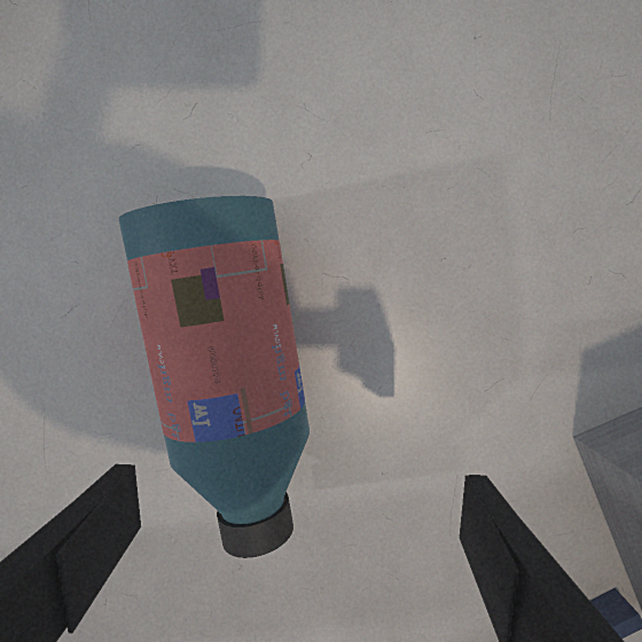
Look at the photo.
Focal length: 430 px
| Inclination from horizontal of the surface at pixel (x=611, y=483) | 90 deg |
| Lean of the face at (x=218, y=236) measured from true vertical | 68 deg |
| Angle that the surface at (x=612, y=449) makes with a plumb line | 0 deg |
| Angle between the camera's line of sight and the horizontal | 82 deg |
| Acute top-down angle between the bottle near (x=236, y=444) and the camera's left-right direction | 81 deg |
